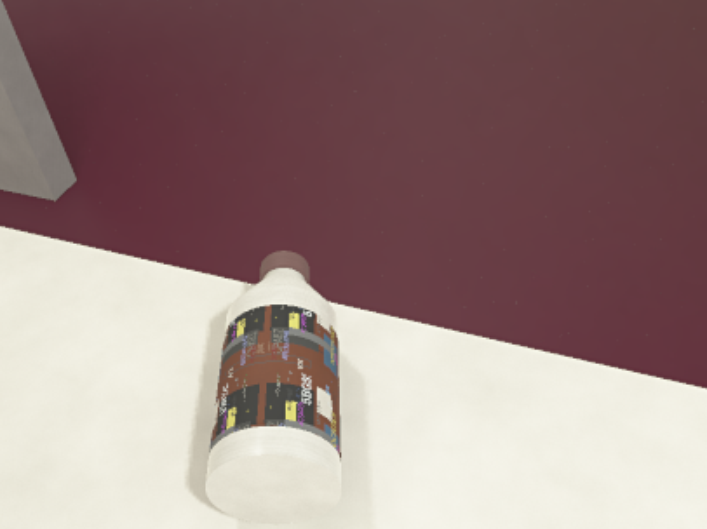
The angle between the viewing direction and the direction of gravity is 48 deg.
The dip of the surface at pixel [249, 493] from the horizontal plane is 90 deg.
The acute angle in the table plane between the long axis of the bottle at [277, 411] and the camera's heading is 1 deg.
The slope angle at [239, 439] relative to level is 22 deg.
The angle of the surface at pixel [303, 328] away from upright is 59 deg.
